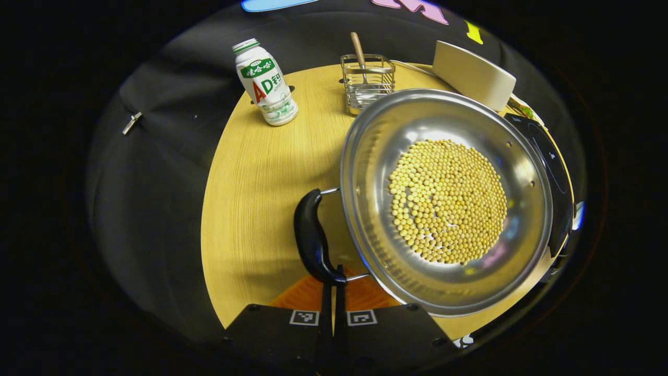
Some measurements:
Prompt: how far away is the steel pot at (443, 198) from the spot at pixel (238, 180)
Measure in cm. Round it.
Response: 29 cm

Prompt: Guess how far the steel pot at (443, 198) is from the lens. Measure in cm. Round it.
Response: 18 cm

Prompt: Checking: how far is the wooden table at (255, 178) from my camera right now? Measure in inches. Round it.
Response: 9 in

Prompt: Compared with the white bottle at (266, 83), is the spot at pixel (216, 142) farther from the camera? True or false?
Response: true

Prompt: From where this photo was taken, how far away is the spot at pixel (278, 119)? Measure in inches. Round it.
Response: 10 in

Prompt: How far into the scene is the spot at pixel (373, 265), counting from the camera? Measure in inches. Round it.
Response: 4 in

